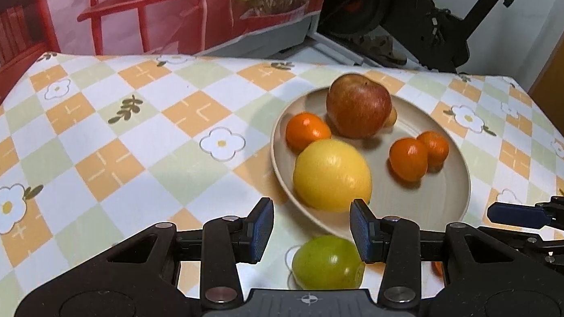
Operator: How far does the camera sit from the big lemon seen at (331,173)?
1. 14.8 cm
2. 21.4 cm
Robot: 2
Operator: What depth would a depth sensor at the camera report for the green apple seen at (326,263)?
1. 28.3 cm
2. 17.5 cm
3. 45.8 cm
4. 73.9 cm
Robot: 2
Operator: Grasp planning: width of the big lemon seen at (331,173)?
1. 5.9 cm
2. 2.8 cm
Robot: 1
